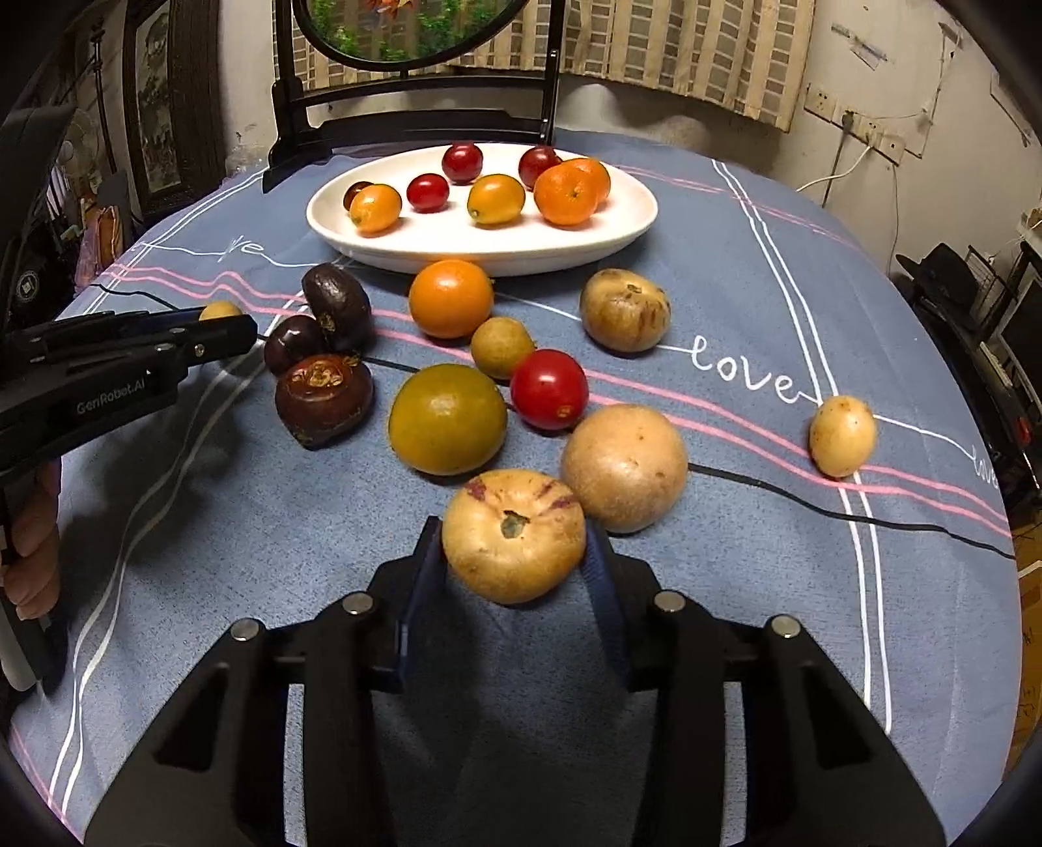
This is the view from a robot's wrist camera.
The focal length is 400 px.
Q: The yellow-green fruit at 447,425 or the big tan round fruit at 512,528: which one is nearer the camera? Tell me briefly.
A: That would be the big tan round fruit.
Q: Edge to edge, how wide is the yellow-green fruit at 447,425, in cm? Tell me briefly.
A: It's about 4.0 cm across.
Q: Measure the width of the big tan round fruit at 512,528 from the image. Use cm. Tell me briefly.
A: Looks like 3.9 cm.
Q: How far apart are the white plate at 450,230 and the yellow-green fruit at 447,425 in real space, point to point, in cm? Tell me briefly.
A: My estimate is 18.7 cm.
